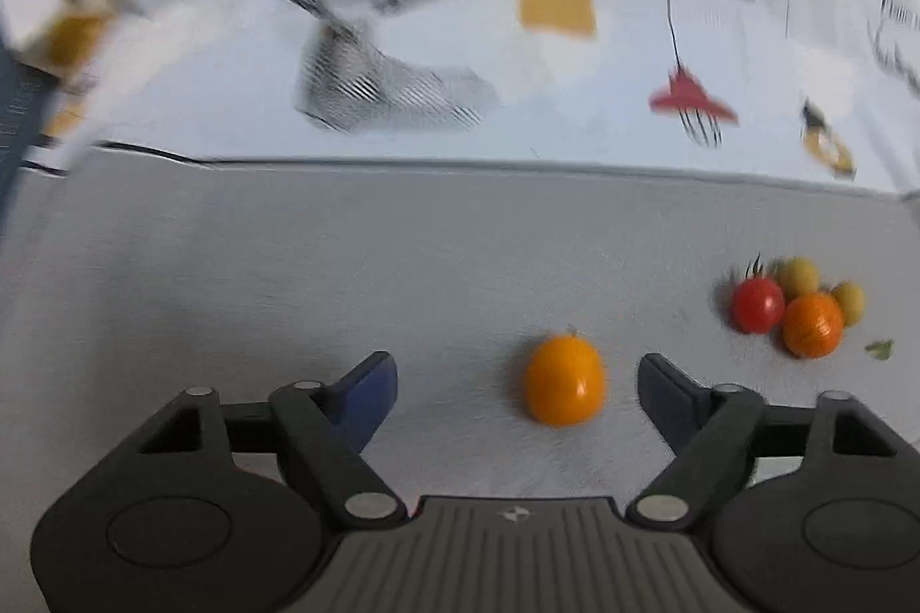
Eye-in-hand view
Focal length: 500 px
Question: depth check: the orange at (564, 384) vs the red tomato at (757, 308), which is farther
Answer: red tomato

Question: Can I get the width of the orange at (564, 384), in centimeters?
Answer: 3.6

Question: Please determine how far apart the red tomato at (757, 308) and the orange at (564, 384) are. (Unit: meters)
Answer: 0.124

